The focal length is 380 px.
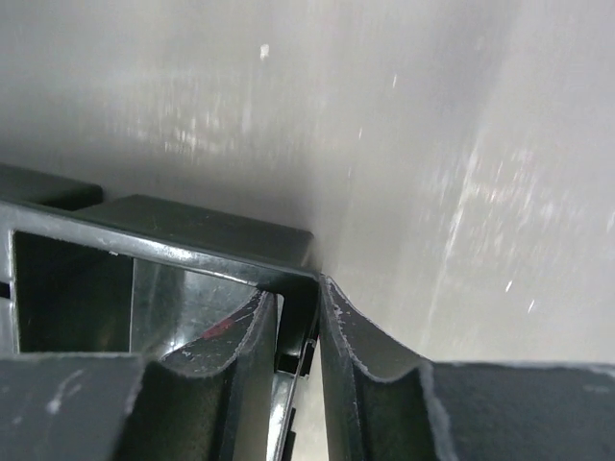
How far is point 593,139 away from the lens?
16.9 centimetres

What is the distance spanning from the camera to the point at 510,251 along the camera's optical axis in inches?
7.39

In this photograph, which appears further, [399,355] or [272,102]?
[272,102]

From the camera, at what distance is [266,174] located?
195mm

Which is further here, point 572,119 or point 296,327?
point 572,119

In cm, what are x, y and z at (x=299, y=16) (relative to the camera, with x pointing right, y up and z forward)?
(-0.4, 10.1, 17.4)

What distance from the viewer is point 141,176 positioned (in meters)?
0.205

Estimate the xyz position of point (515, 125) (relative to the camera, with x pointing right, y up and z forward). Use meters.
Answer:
(0.096, 0.050, 0.172)

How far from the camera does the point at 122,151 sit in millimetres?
203

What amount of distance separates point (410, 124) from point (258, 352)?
13.7 centimetres

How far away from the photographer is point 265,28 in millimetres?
177

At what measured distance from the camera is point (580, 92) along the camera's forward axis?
6.51 inches

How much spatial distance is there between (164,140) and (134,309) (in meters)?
0.101

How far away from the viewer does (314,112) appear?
18.4 centimetres

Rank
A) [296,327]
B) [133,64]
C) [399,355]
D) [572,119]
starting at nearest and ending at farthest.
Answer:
[399,355]
[296,327]
[572,119]
[133,64]

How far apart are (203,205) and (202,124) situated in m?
0.042

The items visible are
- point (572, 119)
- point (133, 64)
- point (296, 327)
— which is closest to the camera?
point (296, 327)

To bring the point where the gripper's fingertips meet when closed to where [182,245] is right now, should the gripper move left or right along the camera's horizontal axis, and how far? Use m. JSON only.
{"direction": "left", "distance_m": 0.041}

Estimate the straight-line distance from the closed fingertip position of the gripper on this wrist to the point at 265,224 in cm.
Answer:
5.6

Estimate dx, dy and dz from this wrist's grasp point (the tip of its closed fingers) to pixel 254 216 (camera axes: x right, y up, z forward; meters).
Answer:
(-0.025, 0.029, 0.053)

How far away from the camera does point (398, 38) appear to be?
17.0 centimetres

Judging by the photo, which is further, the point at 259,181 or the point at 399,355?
the point at 259,181

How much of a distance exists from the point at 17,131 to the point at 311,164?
16.7 centimetres

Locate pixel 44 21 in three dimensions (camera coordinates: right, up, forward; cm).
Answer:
(-13.5, 10.9, 19.1)

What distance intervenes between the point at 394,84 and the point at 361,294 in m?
0.107

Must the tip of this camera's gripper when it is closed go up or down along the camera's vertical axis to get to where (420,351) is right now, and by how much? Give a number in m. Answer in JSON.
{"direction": "down", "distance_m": 0.046}

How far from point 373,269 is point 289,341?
79 mm
